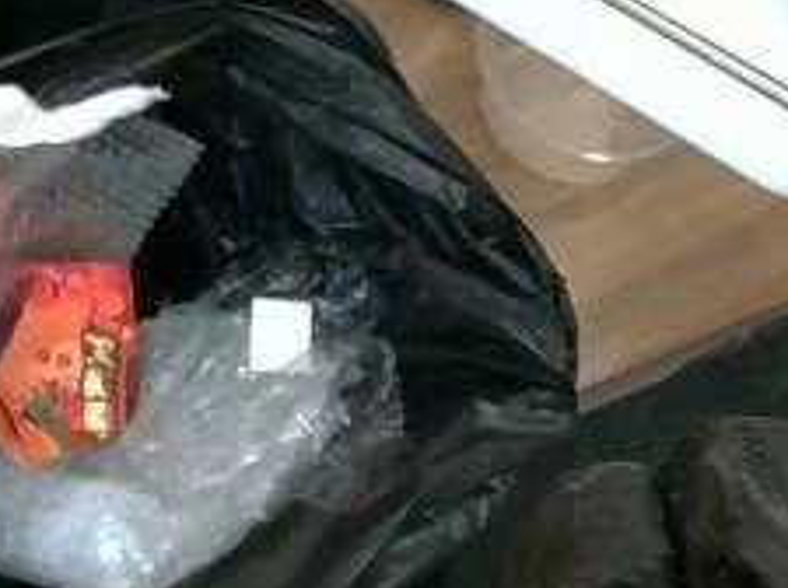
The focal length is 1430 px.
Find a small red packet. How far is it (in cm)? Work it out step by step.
Pixel: (64, 376)
Opposite edges: (56, 264), (56, 460)
Span in the image = 460 − 264 = 196 px
True span ≈ 8.8 cm
Depth = focal length × true span / span in the image = 1430 × 8.8 / 196 = 64.2 cm
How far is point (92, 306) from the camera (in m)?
0.644
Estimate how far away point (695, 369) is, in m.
0.943
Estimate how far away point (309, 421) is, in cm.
62.9
